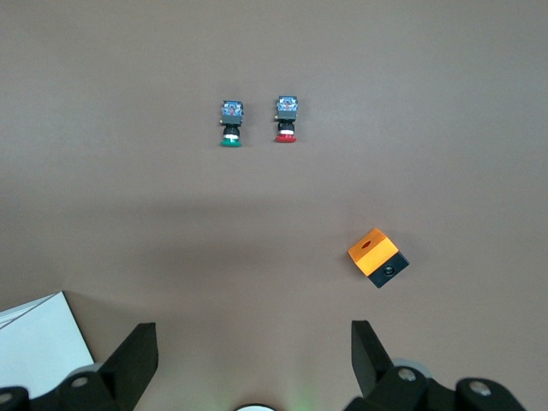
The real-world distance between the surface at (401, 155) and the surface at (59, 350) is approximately 741 millimeters.
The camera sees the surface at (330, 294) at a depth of 668 millimeters.
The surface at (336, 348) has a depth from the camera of 688 millimeters.
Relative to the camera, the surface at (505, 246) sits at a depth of 641 millimeters.
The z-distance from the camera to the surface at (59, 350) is 620 millimeters.
